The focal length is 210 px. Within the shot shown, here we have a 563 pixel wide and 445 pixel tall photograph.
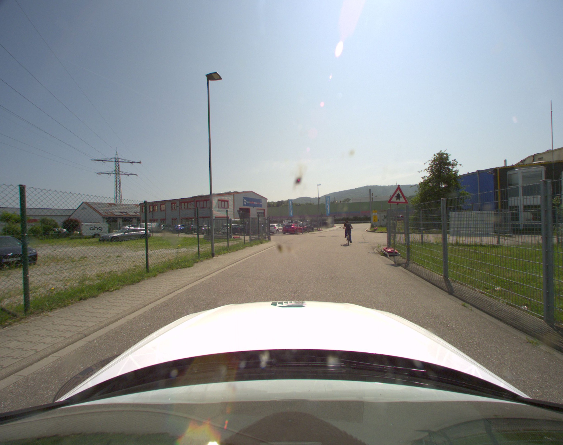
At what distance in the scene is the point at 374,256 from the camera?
357 inches

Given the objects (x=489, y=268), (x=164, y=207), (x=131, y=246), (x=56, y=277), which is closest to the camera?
(x=489, y=268)

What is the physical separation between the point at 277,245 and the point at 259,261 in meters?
5.71

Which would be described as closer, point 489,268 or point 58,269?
point 489,268

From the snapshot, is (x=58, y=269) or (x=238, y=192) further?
(x=238, y=192)

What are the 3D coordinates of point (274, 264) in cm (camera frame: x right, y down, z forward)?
(-40, 151, 738)

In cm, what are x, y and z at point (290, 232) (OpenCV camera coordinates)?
(71, 141, 2771)

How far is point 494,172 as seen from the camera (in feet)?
72.1

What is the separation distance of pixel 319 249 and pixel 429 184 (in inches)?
886

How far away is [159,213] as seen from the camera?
45.6 m

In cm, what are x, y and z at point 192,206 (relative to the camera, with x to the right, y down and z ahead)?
(-2003, -323, 4565)

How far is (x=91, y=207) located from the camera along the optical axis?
62.3 meters

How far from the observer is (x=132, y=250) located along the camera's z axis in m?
15.9

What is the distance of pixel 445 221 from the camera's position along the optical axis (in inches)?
219

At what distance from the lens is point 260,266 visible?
7.18 m

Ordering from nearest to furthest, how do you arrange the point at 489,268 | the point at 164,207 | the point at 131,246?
the point at 489,268 < the point at 131,246 < the point at 164,207

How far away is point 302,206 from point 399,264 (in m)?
71.5

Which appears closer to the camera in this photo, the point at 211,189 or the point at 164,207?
the point at 211,189

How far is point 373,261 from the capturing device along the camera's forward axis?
26.5ft

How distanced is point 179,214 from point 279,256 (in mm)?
39697

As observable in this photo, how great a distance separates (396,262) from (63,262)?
52.6ft

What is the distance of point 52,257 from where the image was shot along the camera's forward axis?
1175cm

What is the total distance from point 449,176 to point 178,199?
4506 cm
